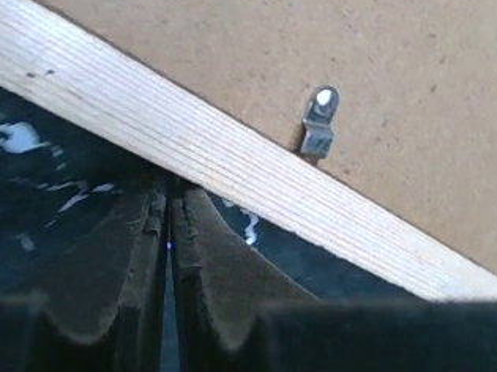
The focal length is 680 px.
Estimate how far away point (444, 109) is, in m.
0.175
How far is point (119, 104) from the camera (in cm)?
13.3
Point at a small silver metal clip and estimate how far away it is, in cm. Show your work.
Pixel: (321, 122)
Opposite edges: (311, 163), (326, 86)
Span in the image = √((326 − 311)² + (163 − 86)²) = 78 px
Real span ≈ 1.9 cm
Depth = focal length × real span ÷ span in the image = 680 × 1.9 ÷ 78 = 16.6 cm
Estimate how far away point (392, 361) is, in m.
0.032
